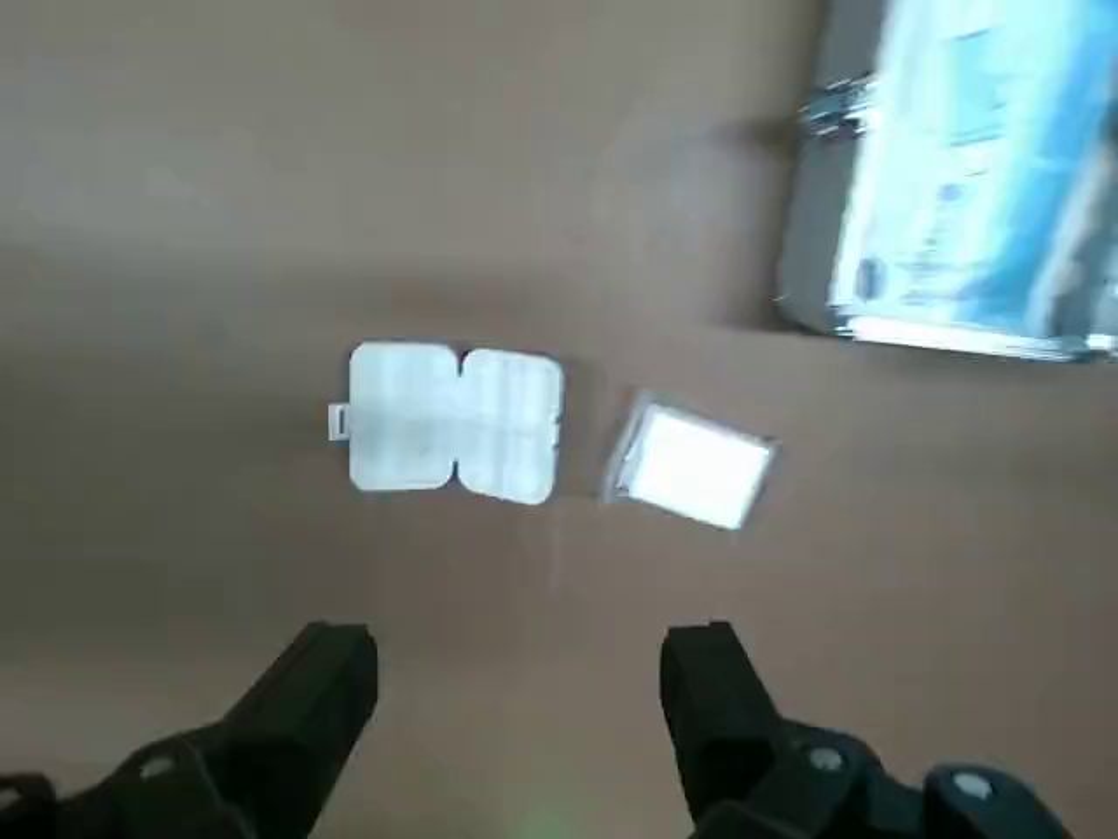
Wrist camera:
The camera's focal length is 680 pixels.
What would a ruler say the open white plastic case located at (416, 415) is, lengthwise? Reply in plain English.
close to 6.9 inches
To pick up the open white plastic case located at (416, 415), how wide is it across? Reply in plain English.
Just about 4.2 inches.
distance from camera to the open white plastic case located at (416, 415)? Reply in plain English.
Roughly 20.2 inches from the viewpoint.
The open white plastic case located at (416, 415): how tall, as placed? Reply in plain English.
Its top is 0.8 inches up.
